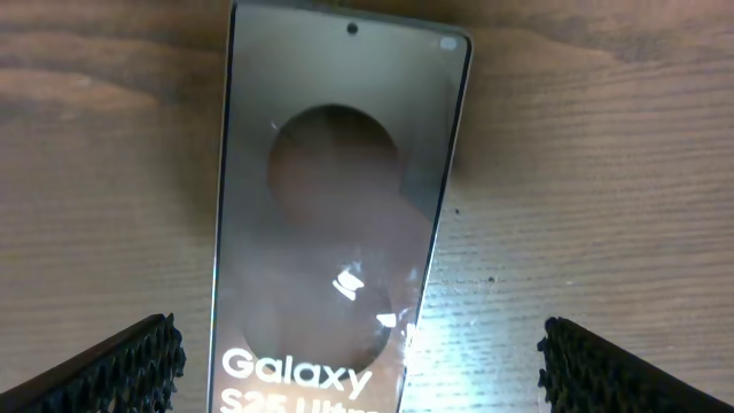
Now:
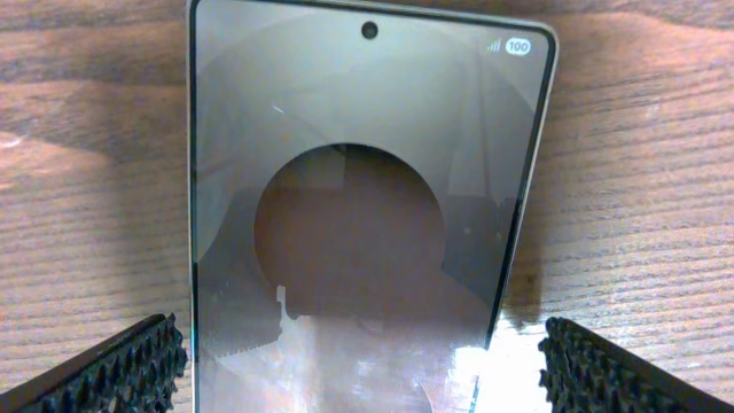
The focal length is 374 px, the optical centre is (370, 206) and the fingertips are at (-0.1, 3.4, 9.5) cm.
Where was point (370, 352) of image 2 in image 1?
[347, 257]
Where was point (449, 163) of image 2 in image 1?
[403, 119]
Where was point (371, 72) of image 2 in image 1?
[352, 55]
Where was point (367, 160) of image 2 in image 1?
[348, 115]
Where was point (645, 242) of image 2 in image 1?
[536, 189]
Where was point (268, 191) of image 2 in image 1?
[280, 137]
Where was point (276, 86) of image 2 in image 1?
[287, 66]
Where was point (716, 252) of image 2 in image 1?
[582, 200]
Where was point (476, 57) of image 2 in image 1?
[421, 50]
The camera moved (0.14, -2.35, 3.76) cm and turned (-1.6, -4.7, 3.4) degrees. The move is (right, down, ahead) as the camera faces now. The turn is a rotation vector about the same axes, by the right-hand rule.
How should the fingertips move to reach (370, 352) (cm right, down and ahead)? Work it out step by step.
Match in image 1: (347, 257)
Lens distortion: small
With the camera's turn undone = (347, 257) rotated by (1.6, 4.7, -3.4) degrees = (380, 247)
Shift in y = 247 - 352 = -105 px
Pixels from centre = 247 - 206 = 41 px
Depth = (focal length * move down - pixels from centre * move ahead) / shift = (374 * (-2.35) - 41 * 3.76) / (-105) = (-878.9 - 154.16) / (-105) = -1033.06 / (-105) = 9.8 cm
Right of the camera = (x - centre x) * depth / focal length = (370 - 370) * 9.8 / 374 = 0.0 cm
Down from the camera = (y - centre y) * depth / focal length = (352 - 206) * 9.8 / 374 = 3.8 cm
Offset = (right, down, depth) - fingertips = (0.0, 3.8, 9.8) - (-0.1, 3.4, 9.5) = (0.1, 0.4, 0.3) cm
Between the fingers? yes
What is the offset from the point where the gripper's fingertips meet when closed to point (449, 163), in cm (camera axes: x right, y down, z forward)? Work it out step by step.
Match in image 1: (403, 119)
Lens distortion: small
With the camera's turn undone = (403, 119) rotated by (1.6, 4.7, -3.4) degrees = (429, 104)
Shift in y = 104 - 163 = -59 px
Pixels from centre = 104 - 206 = -102 px
Depth = (focal length * move down - pixels from centre * move ahead) / shift = (374 * (-2.35) - (-102) * 3.76) / (-59) = (-878.9 - (-383.52)) / (-59) = -495.38 / (-59) = 8.4 cm
Right of the camera = (x - centre x) * depth / focal length = (449 - 370) * 8.4 / 374 = 1.8 cm
Down from the camera = (y - centre y) * depth / focal length = (163 - 206) * 8.4 / 374 = -1.0 cm
Offset = (right, down, depth) - fingertips = (1.8, -1.0, 8.4) - (-0.1, 3.4, 9.5) = (1.9, -4.4, -1.1) cm
Between the fingers? no
